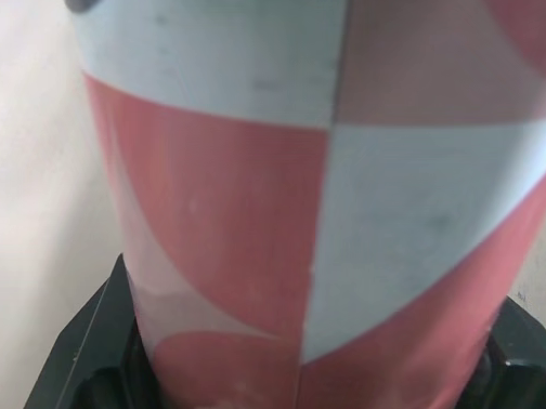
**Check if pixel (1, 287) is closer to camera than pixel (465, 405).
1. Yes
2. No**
2

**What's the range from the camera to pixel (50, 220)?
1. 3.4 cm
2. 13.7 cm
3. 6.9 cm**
2

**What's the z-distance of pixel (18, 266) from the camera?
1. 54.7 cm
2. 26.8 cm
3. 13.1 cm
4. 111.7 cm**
3

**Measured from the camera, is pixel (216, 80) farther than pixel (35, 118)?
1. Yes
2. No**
2

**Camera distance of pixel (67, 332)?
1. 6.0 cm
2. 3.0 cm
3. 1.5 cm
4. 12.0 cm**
1

